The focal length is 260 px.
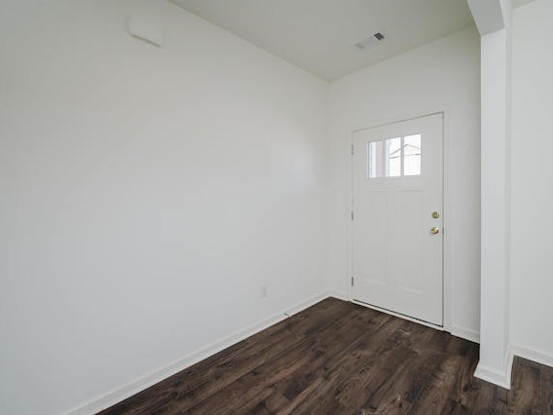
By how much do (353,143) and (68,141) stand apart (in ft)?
9.31

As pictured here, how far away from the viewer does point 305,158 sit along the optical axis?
320 cm

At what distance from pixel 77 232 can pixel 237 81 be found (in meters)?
1.80

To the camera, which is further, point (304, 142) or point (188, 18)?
point (304, 142)

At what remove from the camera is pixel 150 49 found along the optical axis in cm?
187

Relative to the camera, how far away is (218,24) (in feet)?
7.47

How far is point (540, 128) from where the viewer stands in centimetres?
210

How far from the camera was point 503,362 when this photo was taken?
73.7 inches

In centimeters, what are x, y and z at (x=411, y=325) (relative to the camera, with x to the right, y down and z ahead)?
(138, 121, 272)

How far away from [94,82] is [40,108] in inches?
13.7

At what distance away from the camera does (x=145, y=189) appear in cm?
185

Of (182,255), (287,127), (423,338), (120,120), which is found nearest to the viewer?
(120,120)

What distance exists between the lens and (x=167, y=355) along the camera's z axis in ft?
6.44

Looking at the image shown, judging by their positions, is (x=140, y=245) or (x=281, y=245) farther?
(x=281, y=245)

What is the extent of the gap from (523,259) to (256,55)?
300 centimetres

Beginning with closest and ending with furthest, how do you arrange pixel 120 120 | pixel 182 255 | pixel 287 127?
pixel 120 120
pixel 182 255
pixel 287 127

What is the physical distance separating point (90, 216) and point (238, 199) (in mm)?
1176

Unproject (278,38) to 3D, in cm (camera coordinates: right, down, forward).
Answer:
(2, -162, 251)

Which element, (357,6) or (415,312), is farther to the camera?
(415,312)

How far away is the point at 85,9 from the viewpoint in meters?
1.58

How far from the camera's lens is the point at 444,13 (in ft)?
7.22

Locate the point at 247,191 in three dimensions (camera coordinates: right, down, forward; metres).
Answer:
(-0.28, -0.16, 2.54)

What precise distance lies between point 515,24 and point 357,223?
7.30ft
